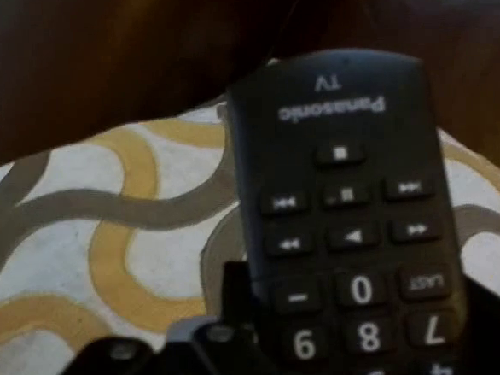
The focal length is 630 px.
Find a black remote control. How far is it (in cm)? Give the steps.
Pixel: (340, 164)
Edges: (250, 268), (454, 233)
Size in pixels = √((454 - 250)² + (268 - 233)²) = 207 px
Real size ≈ 4.6 cm
Depth = focal length × real size / size in pixels = 630 × 4.6 / 207 = 14.0 cm
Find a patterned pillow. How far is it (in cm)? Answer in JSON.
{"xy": [66, 251], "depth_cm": 31.7}
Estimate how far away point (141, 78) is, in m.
0.435
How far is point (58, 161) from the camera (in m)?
0.346
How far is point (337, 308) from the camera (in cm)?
13.7
